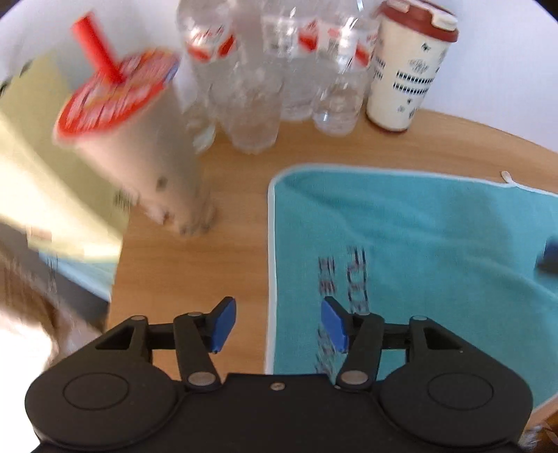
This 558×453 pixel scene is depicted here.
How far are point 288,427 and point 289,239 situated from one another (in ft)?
0.658

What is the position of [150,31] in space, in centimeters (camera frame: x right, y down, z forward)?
(-17.8, -28.2, 24.7)

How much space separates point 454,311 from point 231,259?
230 mm

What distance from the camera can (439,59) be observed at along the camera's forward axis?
7.56 inches

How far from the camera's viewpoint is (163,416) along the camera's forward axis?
42 mm

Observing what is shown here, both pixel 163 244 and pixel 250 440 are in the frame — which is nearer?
pixel 250 440

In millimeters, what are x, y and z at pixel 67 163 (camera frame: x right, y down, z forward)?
(-232, -78, 209)

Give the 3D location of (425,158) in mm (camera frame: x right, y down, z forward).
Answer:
(190, -98, 289)

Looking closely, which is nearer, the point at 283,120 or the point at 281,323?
the point at 281,323

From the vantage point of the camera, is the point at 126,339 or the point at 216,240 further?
the point at 216,240

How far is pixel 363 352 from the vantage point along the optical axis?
0.228ft

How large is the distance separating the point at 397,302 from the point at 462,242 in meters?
0.113

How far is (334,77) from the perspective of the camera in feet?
0.828

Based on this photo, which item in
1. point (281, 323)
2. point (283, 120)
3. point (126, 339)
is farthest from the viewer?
point (283, 120)

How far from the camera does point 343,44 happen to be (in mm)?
207

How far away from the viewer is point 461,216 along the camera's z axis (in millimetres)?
248

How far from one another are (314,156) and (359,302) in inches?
6.73

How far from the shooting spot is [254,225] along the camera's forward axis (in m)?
0.264

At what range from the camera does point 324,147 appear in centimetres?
29.7

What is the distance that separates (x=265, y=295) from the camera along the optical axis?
0.756 ft

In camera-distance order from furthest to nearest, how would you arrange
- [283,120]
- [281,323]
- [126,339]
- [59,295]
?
1. [59,295]
2. [283,120]
3. [281,323]
4. [126,339]

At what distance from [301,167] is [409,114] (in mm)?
166

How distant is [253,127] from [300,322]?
214 mm
